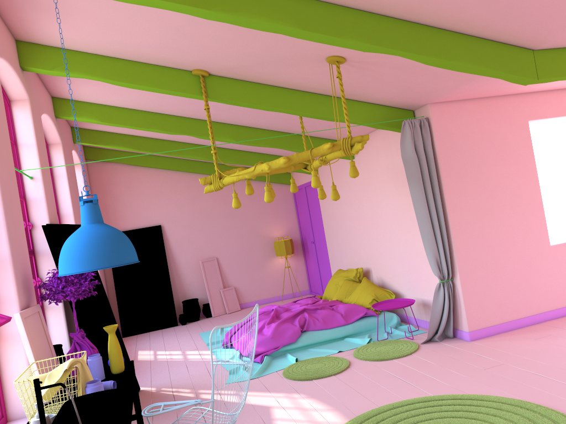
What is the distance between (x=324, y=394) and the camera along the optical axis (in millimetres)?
4988

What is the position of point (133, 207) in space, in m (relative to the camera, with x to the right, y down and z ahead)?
(-3.28, -0.22, 10.76)

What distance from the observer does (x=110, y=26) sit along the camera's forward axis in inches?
180

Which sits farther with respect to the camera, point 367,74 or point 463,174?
point 463,174

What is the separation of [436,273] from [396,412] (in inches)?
91.0

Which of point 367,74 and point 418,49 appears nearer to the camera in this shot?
point 418,49

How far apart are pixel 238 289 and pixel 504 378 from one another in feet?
24.1

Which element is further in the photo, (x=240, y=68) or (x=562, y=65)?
(x=240, y=68)

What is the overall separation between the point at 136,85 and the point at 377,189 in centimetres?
393

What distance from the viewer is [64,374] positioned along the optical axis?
313 centimetres

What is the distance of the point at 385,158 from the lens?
23.6 ft

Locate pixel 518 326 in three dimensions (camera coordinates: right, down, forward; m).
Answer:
(2.93, 1.35, 6.11)

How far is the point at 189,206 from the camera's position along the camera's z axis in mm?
11088

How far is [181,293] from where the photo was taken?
35.9 ft

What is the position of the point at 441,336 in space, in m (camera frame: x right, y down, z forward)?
(2.02, 1.52, 6.24)

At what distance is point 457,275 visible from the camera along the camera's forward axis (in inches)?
235

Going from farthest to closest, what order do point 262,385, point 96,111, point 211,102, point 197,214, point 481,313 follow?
point 197,214 > point 96,111 > point 211,102 > point 481,313 > point 262,385

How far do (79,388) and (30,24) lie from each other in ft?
11.5

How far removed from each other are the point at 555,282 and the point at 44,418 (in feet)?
19.9

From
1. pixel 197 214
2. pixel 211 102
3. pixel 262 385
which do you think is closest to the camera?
pixel 262 385

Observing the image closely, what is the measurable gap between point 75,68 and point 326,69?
267 centimetres

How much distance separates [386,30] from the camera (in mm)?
3949

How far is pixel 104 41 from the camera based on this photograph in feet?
16.2
